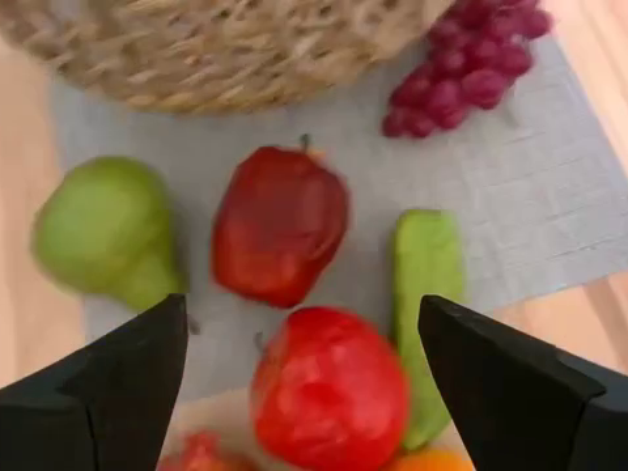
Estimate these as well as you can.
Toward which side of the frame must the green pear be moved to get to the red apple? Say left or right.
right
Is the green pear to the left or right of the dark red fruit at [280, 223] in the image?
left
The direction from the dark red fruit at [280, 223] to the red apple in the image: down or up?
down
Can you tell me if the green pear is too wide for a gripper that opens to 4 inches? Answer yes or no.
no
